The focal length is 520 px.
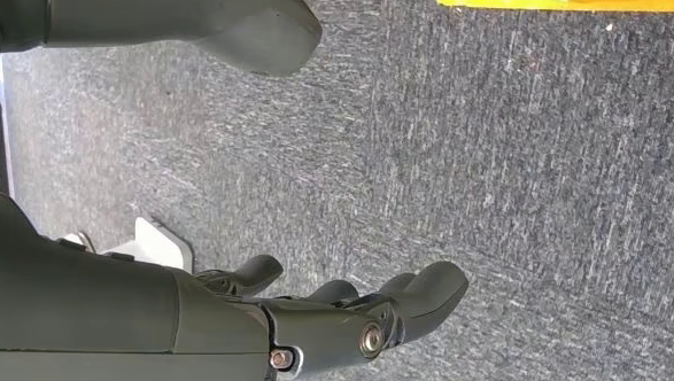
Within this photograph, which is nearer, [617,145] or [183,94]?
[617,145]

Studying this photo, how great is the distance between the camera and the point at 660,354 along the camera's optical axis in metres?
0.549

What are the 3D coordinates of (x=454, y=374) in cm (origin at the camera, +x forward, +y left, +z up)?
(72.5, -16.5, -26.1)

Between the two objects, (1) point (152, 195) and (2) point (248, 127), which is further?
(1) point (152, 195)

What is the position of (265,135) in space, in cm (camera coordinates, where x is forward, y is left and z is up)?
(92.9, 12.9, 9.8)

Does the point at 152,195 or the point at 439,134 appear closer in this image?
the point at 439,134

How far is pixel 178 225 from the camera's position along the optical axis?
1180 mm

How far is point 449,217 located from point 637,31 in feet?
0.996

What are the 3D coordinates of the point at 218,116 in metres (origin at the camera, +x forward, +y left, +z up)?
(1.018, 0.235, 0.147)

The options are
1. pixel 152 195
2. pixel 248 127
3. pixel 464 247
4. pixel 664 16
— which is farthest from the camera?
pixel 152 195

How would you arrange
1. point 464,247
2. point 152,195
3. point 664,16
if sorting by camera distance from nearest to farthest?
1. point 664,16
2. point 464,247
3. point 152,195

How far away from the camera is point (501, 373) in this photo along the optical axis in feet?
2.218

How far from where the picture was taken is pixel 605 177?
56.3 cm

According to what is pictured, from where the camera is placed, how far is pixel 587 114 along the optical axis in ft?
1.865

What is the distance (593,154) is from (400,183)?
26.0 centimetres

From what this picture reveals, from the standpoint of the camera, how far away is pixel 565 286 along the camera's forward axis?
60.8 centimetres

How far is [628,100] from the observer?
0.540 m

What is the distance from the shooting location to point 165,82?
1.135 m

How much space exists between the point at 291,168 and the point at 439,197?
11.54 inches

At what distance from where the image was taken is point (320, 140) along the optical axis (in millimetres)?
837

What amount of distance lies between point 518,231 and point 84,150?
1297mm

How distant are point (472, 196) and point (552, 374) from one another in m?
0.239

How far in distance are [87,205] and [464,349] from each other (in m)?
1.242
